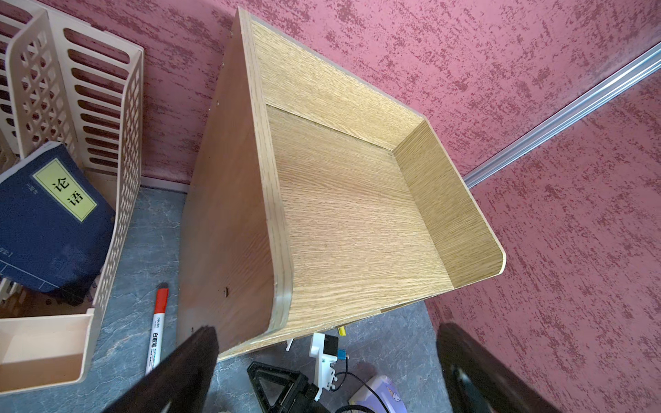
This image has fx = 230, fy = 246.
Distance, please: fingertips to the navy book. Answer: roughly 40.2 cm
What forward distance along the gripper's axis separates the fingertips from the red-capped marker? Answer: roughly 22.4 cm
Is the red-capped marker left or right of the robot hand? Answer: left
